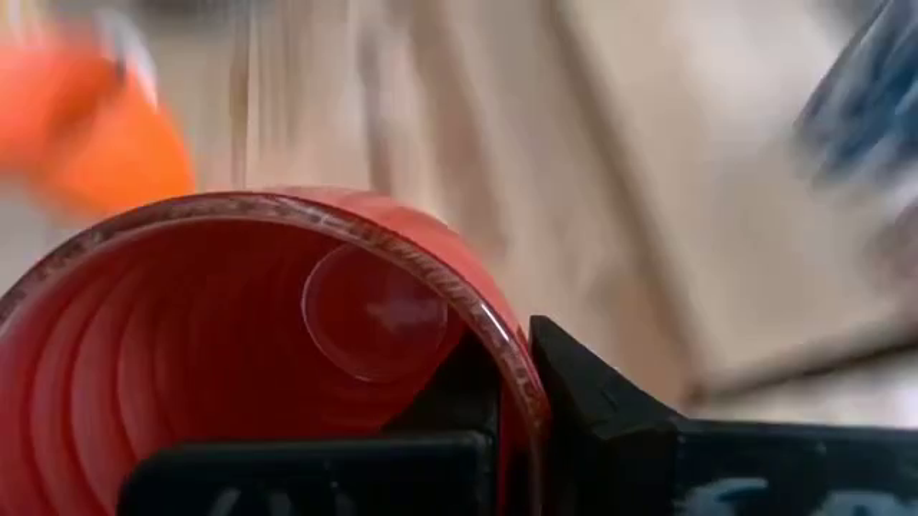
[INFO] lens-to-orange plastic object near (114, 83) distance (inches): 10.1
